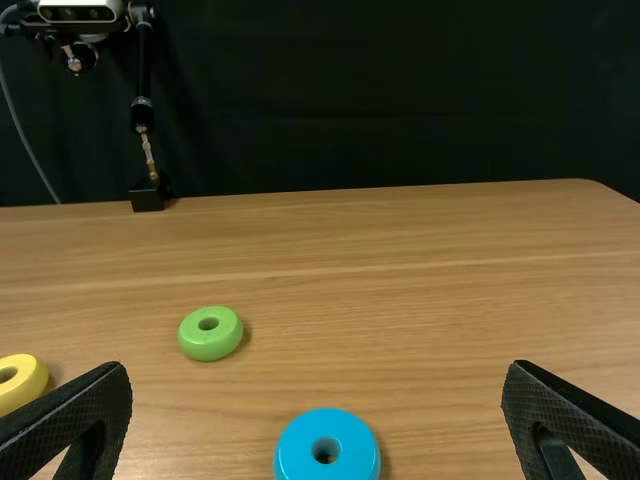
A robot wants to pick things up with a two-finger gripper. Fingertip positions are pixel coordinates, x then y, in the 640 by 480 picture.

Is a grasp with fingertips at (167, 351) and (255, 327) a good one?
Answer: Yes

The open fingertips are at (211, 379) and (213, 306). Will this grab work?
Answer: Yes

